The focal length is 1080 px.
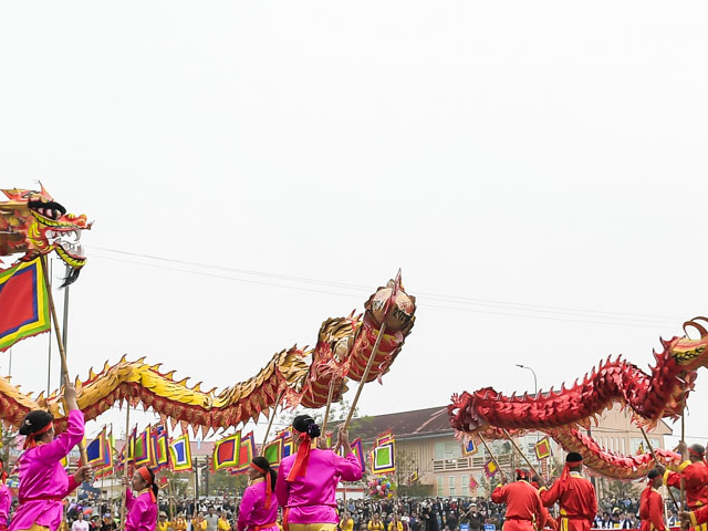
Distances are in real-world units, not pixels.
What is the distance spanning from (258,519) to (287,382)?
7015 mm

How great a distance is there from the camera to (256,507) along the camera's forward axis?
11481 millimetres

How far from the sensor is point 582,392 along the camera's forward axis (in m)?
18.4

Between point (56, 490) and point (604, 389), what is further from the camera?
point (604, 389)

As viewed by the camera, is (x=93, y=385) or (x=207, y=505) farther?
(x=207, y=505)

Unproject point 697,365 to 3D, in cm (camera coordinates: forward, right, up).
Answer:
(1652, 516, -151)

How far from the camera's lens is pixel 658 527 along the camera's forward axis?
17410 mm

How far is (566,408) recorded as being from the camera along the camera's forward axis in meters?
18.6

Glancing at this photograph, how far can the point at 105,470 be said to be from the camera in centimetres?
2117

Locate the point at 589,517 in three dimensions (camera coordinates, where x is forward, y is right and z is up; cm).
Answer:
(1583, 339, -365)

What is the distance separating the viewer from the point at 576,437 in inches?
788

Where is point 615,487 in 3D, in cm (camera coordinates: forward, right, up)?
(6402, 1526, -1301)

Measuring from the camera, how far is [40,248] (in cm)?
1372

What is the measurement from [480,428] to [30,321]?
9737 mm

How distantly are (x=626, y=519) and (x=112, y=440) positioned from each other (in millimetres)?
22913

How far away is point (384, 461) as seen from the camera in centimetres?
2177

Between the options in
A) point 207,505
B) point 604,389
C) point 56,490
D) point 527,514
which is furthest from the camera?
point 207,505

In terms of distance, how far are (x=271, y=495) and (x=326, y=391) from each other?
6.52m

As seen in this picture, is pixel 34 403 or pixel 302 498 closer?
pixel 302 498

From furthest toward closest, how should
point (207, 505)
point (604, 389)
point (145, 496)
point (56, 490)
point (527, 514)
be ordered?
1. point (207, 505)
2. point (604, 389)
3. point (527, 514)
4. point (145, 496)
5. point (56, 490)

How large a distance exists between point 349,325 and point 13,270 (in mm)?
5981

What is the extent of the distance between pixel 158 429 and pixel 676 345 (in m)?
11.3

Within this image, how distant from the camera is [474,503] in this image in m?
45.4
